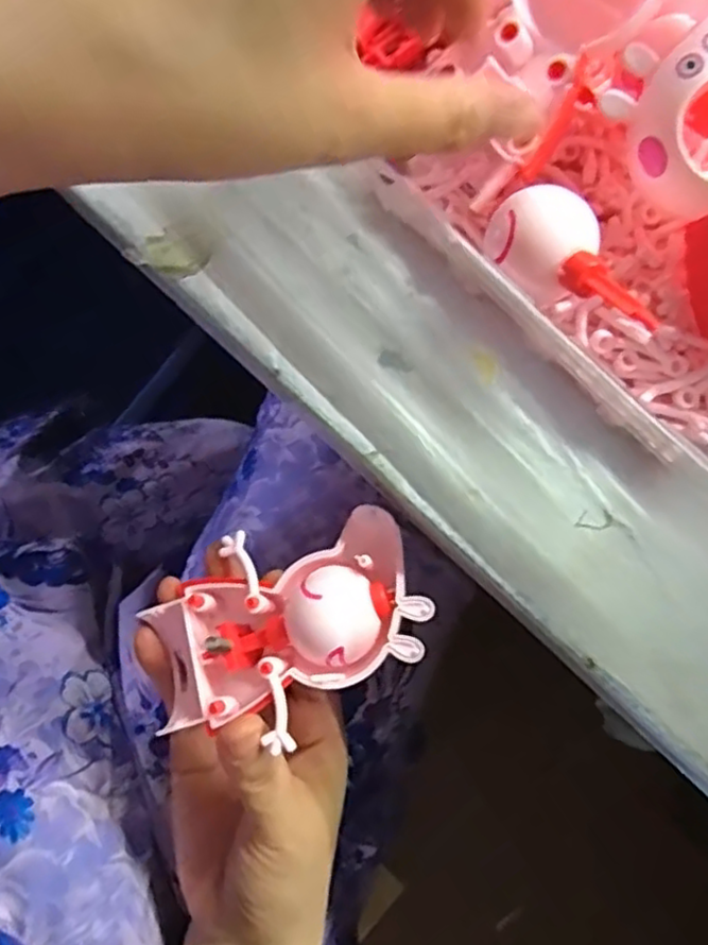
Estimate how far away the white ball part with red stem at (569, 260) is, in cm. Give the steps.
Endpoints: (501, 202), (657, 329)
Actual span ≈ 6.2 cm
Span in the image = √((657 - 501)² + (329 - 202)²) = 201 px
Focal length ≈ 730 px
Distance from the camera = focal length · actual span / span in the image = 730 · 6.2 / 201 = 22.5 cm
